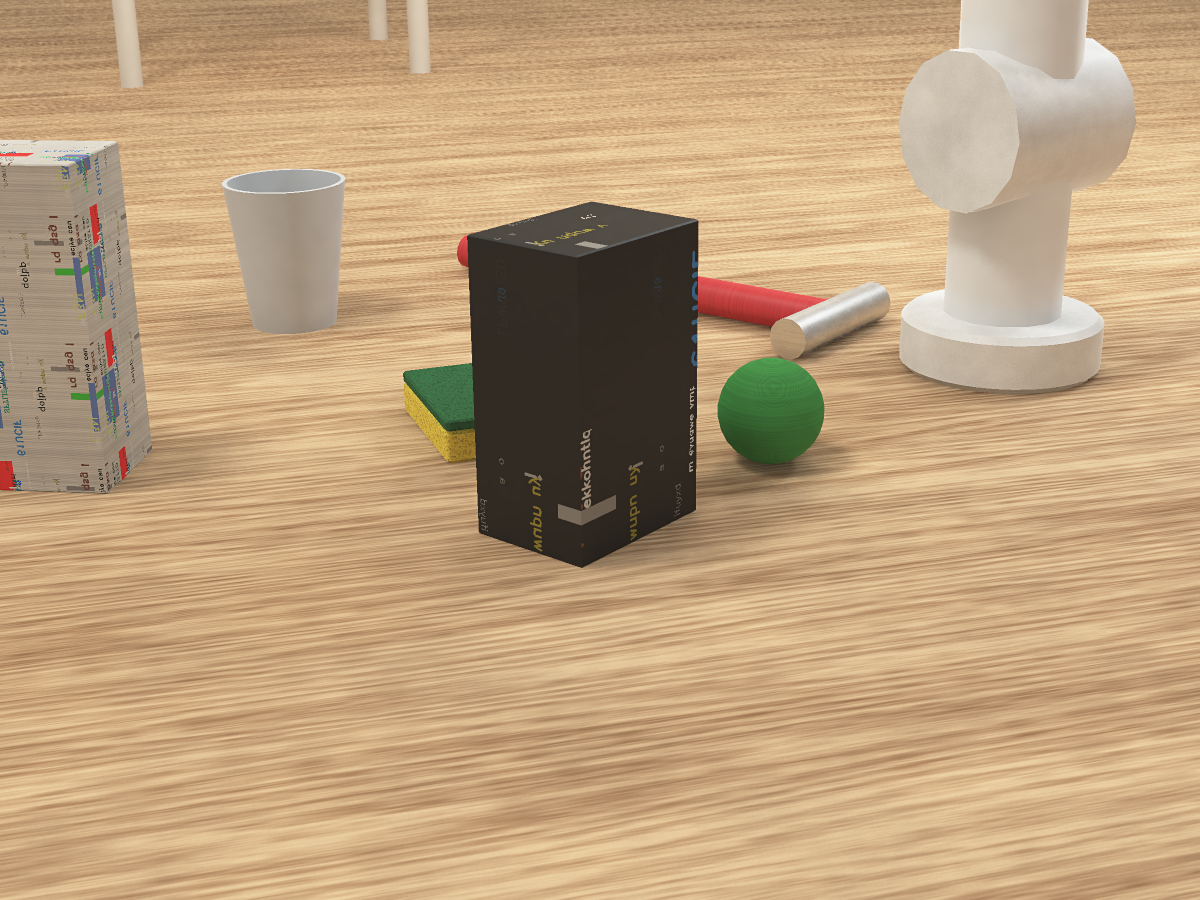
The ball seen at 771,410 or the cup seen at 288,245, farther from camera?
the cup
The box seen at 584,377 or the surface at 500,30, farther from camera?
the surface at 500,30
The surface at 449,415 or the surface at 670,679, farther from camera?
the surface at 449,415
